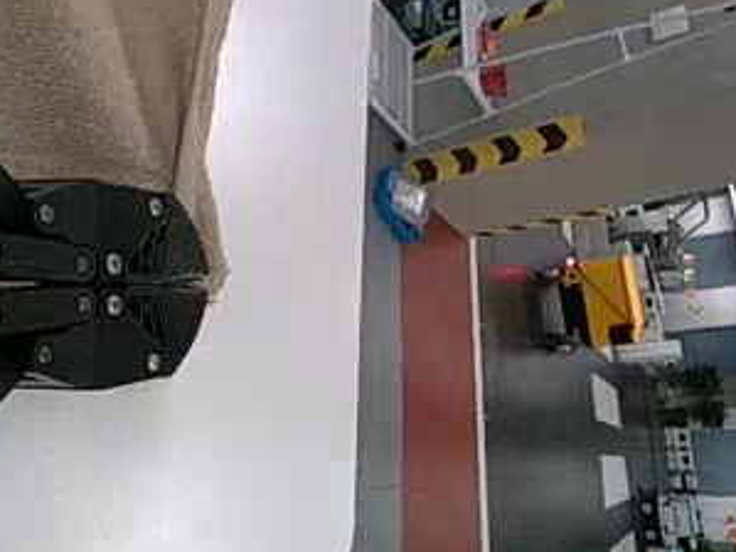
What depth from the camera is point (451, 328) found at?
2.785m

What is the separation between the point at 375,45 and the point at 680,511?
8277 millimetres

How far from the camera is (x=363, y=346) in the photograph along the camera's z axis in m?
2.005

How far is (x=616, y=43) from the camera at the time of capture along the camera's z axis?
2.083 meters

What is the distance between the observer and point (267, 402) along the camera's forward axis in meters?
0.359

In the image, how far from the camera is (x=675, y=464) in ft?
39.503

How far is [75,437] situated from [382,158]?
218.2 cm

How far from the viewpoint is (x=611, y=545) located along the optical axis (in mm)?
5583

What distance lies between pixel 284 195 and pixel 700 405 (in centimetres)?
1430.6

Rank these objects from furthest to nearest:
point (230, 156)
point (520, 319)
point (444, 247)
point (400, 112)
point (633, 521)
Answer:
1. point (633, 521)
2. point (520, 319)
3. point (444, 247)
4. point (400, 112)
5. point (230, 156)

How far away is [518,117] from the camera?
2207 mm

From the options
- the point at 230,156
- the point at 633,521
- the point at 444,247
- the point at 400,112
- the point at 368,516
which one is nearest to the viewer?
the point at 230,156

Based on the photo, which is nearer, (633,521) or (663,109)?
(663,109)

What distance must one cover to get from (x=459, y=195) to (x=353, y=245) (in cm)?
218.3

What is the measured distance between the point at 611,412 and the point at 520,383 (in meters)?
3.955

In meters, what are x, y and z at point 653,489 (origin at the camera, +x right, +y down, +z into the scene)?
(5.080, 3.789, 9.226)

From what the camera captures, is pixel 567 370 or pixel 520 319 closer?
pixel 520 319

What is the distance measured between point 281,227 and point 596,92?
2029 millimetres

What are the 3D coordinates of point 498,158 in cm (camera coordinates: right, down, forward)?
(55.7, -49.8, 226.3)

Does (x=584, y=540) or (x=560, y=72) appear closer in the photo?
(x=560, y=72)

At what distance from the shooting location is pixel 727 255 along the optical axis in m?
12.337

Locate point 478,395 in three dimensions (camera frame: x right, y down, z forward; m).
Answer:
(0.627, 0.674, 2.990)

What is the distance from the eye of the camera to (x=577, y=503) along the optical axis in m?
4.560
